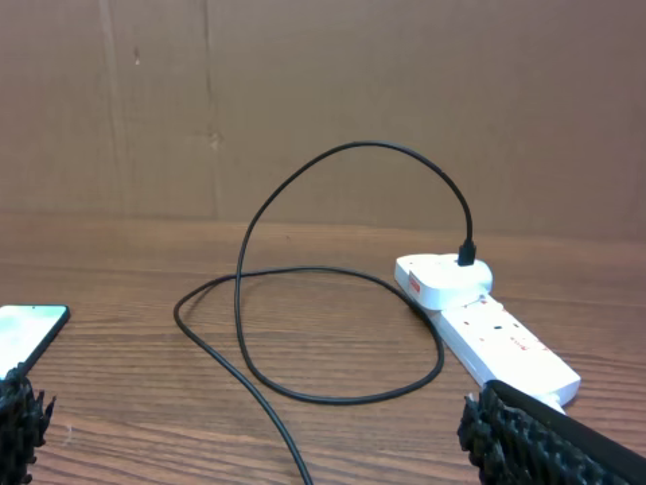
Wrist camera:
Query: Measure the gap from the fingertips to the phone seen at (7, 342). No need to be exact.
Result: Around 0.38 m to the phone seen at (7, 342).
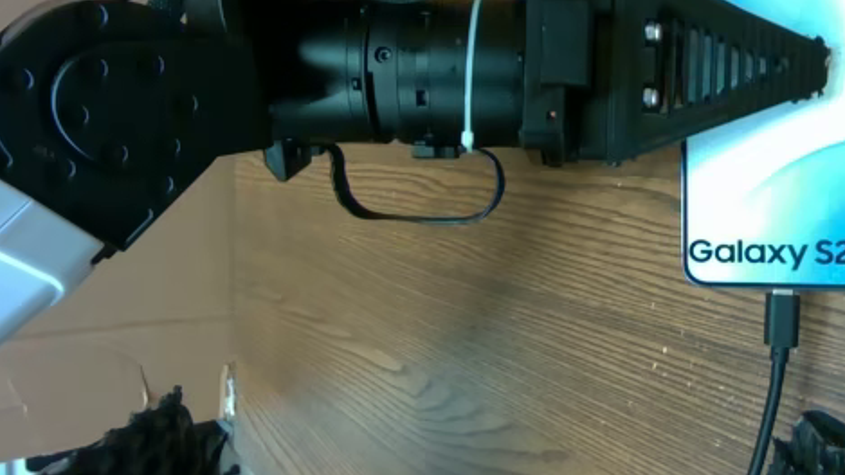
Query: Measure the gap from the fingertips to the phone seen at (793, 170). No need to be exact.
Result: Around 0.19 m to the phone seen at (793, 170).
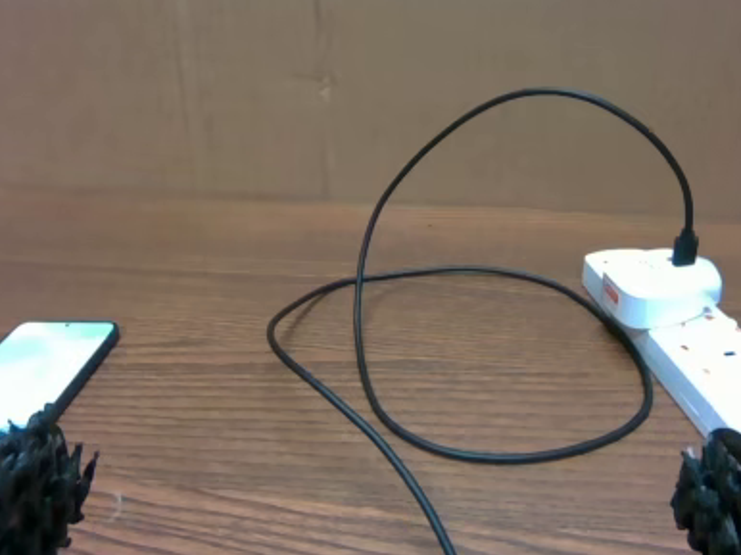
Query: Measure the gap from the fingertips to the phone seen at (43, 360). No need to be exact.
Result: Around 0.39 m to the phone seen at (43, 360).
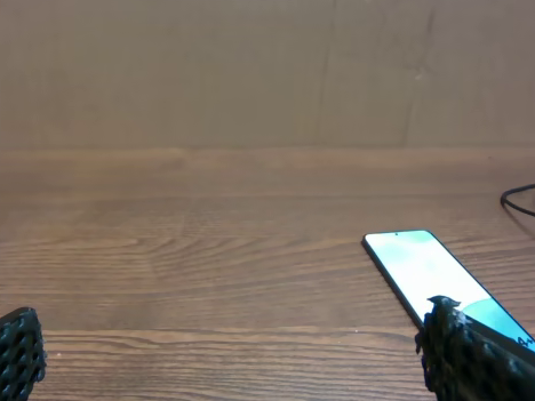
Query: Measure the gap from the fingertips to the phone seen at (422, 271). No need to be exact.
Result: Around 0.31 m to the phone seen at (422, 271).
